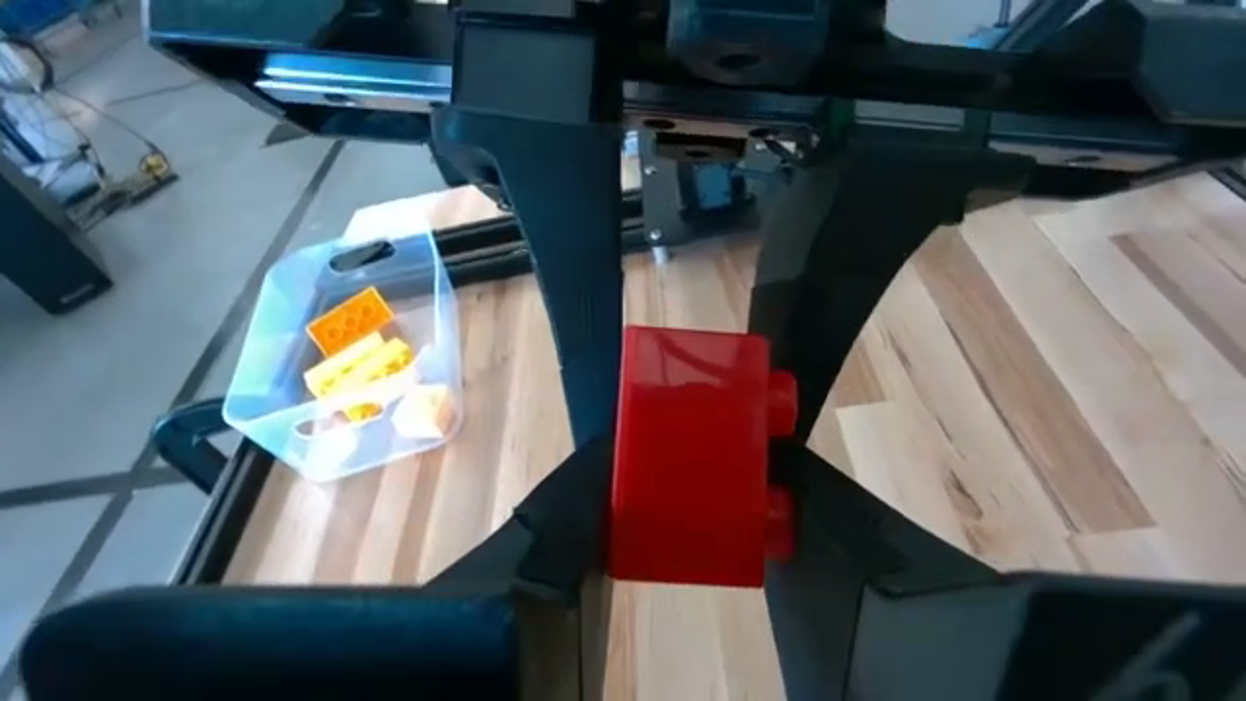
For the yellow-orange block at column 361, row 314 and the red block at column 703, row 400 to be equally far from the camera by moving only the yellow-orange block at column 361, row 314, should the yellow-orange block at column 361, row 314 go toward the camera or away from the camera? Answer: toward the camera
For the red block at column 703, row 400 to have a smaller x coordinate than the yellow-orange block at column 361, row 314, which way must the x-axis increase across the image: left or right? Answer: left
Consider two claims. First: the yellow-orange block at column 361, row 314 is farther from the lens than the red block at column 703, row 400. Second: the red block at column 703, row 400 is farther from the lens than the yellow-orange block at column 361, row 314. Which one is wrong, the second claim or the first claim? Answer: the second claim
